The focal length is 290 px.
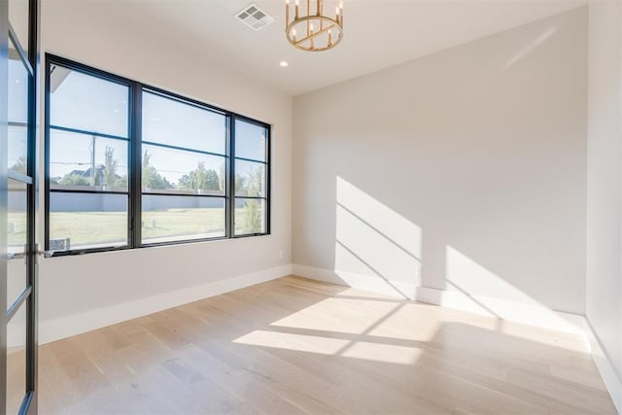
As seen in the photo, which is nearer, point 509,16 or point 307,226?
point 509,16

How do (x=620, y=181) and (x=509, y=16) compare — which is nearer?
(x=620, y=181)

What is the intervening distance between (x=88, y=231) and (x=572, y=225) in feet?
15.3

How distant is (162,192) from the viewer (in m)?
3.39

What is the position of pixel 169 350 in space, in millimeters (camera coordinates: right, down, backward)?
(-1171, 1183, -2400)

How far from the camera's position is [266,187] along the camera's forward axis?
188 inches

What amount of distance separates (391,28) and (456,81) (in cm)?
101

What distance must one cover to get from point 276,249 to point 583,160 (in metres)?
3.91

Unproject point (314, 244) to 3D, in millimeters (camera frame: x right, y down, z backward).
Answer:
(56, 605, -4746)

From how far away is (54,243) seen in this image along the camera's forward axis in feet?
6.75

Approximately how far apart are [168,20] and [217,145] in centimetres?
149

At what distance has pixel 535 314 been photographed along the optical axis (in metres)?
2.95

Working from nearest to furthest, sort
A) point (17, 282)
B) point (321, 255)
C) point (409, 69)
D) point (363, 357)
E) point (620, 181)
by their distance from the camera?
point (17, 282)
point (620, 181)
point (363, 357)
point (409, 69)
point (321, 255)

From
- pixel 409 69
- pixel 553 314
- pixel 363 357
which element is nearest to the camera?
pixel 363 357

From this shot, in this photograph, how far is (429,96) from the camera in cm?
363

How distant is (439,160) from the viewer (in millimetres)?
3545

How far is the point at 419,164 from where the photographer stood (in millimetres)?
3695

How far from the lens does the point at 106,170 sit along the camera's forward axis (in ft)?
9.61

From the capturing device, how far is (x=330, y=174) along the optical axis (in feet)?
14.9

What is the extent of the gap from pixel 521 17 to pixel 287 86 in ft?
9.81

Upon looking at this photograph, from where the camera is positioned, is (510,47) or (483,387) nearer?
(483,387)

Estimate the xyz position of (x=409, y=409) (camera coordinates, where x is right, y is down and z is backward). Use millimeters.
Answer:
(592, 1214, -1740)

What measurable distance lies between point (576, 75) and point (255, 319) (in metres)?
3.98
